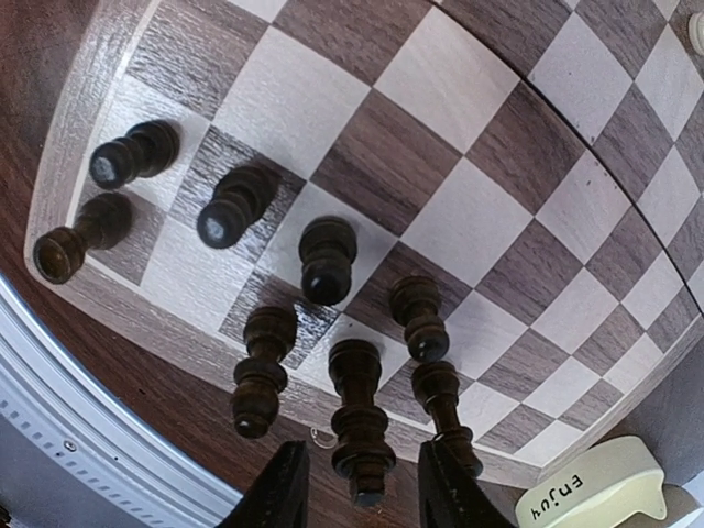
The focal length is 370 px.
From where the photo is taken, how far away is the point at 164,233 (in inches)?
3.98

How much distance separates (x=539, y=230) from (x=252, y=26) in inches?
3.95

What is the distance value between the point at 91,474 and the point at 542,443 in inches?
11.82

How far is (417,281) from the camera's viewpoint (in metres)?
0.111

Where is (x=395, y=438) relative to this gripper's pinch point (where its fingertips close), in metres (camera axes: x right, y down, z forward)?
(0.015, 0.021, 0.055)

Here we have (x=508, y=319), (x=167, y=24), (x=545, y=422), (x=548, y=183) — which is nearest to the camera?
(x=167, y=24)

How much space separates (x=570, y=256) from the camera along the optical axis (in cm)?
11.2

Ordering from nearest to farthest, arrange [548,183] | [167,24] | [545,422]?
[167,24], [548,183], [545,422]

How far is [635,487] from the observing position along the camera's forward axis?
220 mm

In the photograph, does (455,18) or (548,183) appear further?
(548,183)

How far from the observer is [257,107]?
87 millimetres

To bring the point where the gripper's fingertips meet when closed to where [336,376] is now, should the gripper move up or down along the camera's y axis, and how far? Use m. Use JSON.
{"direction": "up", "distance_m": 0.018}

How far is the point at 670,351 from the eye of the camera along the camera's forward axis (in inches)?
5.51

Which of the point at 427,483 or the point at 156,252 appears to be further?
the point at 156,252

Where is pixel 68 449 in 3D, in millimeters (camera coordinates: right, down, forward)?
(-199, 130, 181)

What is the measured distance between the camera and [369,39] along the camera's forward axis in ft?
0.267

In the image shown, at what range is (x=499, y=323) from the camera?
0.122m

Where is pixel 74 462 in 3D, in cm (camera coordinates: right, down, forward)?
(-20.6, 14.7, 19.0)

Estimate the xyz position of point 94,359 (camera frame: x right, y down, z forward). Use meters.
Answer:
(-0.133, 0.050, 0.152)

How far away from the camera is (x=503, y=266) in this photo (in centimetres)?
11.2

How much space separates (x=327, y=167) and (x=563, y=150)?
0.227ft

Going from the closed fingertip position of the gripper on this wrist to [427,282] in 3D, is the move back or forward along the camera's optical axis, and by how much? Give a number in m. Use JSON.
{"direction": "forward", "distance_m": 0.020}

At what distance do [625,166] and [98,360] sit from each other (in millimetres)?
239

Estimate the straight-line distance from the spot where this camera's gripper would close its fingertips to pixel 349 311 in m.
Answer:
0.046

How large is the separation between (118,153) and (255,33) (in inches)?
1.74

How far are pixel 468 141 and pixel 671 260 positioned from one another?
10.6 cm

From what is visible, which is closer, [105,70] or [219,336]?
[105,70]
